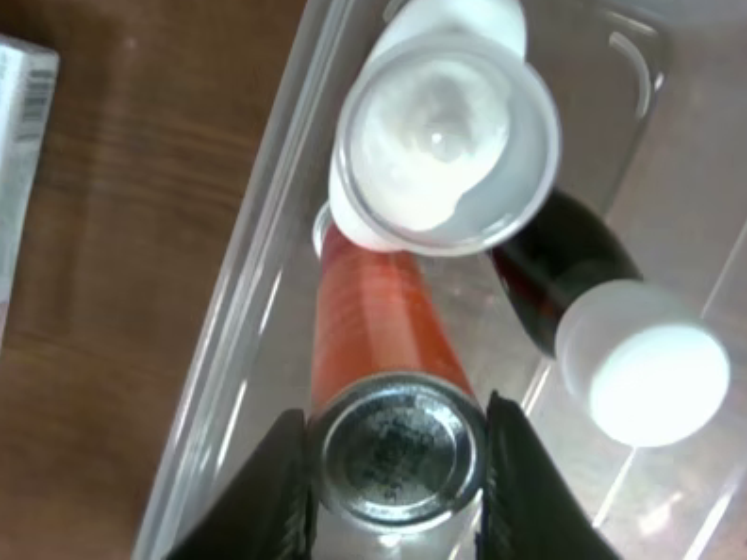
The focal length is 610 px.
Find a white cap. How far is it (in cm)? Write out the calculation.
Pixel: (642, 359)
Endpoints: (587, 409), (693, 316)
Apparent size = sqrt((693 - 587)**2 + (409 - 316)**2) = 141 px
True size ~ 2.7 cm
Depth = focal length * true size / apparent size = 610 * 2.7 / 141 = 11.7 cm
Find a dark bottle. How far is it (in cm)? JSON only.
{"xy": [563, 257], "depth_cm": 14.5}
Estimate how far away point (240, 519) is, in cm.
6.2
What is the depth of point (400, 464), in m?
0.09
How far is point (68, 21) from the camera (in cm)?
21.5
